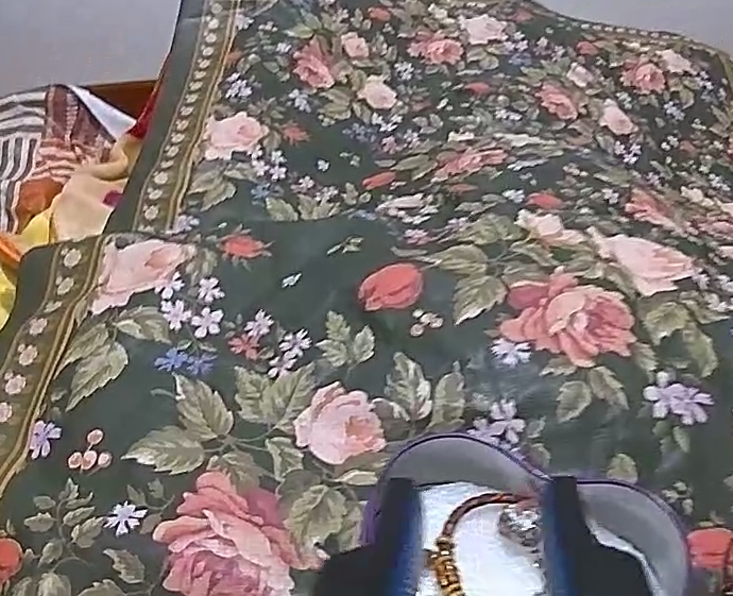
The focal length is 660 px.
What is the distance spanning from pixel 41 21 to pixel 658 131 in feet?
4.742

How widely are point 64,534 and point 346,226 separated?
0.669 ft

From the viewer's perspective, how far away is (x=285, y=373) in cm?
26.9

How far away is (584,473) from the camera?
228 millimetres

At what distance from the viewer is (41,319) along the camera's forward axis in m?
0.306

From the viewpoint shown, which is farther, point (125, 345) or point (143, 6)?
point (143, 6)

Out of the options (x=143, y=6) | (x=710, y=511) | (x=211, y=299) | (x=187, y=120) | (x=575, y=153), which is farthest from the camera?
(x=143, y=6)

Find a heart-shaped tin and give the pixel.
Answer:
[652, 555]

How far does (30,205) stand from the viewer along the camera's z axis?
795 mm

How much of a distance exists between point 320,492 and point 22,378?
15.7cm

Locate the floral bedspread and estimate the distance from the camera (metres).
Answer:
(483, 244), 0.310 metres

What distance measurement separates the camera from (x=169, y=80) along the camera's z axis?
0.599 metres

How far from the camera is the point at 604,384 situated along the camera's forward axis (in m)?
0.242

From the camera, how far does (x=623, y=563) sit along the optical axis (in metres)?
0.086

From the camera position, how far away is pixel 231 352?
279 mm

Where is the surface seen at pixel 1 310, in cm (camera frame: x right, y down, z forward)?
(-24.0, 0.5, 37.9)

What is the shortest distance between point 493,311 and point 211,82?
424 mm

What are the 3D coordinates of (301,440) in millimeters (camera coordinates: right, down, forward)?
(-26, 54, 247)

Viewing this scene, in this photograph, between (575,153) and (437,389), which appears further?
(575,153)
